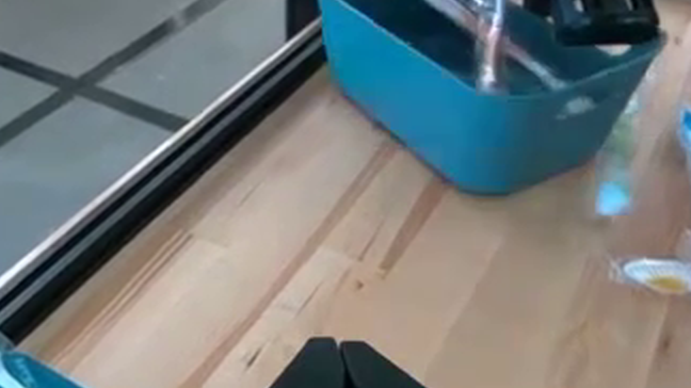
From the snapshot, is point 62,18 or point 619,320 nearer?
point 619,320

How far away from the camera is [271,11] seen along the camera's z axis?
2.63 meters

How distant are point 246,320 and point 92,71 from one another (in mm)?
2110

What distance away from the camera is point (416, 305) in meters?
0.36

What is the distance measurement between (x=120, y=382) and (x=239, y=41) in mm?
2229

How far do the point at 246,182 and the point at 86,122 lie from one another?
1736 mm

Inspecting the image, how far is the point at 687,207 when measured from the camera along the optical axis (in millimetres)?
432

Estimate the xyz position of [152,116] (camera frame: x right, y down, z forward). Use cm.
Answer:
(-58.0, -23.2, 205.1)

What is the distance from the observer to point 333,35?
0.48 meters

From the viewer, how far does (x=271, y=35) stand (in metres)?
2.49

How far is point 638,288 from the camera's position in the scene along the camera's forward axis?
0.38m

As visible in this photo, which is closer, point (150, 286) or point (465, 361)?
point (465, 361)

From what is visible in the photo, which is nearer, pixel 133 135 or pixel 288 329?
pixel 288 329

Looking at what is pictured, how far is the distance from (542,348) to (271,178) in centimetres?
19.3

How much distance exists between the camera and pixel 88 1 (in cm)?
267.2

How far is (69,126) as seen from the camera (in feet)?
6.54

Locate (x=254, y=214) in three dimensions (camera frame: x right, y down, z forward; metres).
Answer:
(-0.055, 0.012, 0.412)
